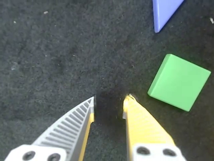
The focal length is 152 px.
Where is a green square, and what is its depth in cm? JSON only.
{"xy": [179, 82], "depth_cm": 12.8}
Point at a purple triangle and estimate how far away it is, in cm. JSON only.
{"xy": [165, 11], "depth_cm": 11.9}
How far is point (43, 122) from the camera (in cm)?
15.0
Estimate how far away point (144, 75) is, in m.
0.136
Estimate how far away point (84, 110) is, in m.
0.113
